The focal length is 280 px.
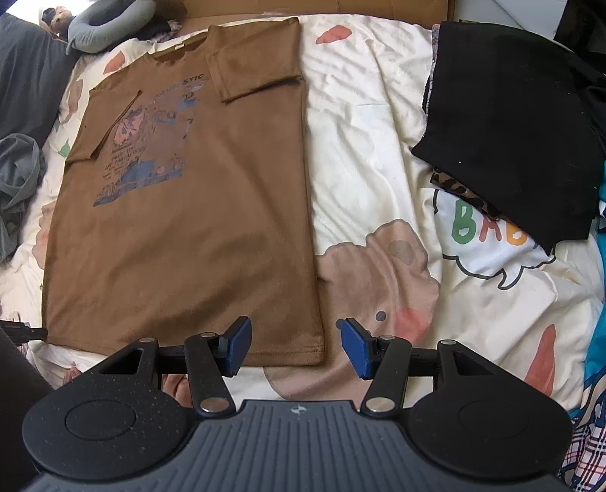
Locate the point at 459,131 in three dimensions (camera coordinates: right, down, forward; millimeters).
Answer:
(178, -139, 255)

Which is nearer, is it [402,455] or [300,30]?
[402,455]

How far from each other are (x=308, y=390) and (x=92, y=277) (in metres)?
0.361

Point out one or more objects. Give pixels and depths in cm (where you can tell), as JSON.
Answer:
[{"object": "cream cartoon-printed bedsheet", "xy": [371, 159], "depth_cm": 31.1}, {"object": "leopard-patterned cloth", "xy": [459, 193], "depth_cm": 26.3}, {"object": "folded black garment", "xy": [508, 125], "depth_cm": 22.5}, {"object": "grey neck pillow", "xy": [110, 27]}]

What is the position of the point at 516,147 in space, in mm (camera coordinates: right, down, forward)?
(242, -121, 227)

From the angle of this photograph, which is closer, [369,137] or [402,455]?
[402,455]

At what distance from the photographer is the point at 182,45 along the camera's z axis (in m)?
0.477

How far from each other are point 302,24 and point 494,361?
0.634 m

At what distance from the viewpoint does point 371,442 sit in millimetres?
45

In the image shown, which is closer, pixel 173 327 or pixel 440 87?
pixel 440 87

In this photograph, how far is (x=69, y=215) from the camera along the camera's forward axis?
41.1 centimetres

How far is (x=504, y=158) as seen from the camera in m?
0.235

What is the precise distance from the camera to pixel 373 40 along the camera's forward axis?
365 mm

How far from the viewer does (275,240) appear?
309mm

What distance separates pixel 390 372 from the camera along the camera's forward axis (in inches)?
2.78

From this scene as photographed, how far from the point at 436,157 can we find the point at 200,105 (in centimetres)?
36.6

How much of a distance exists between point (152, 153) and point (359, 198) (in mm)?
336

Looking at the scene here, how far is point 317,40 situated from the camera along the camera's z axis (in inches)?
15.69
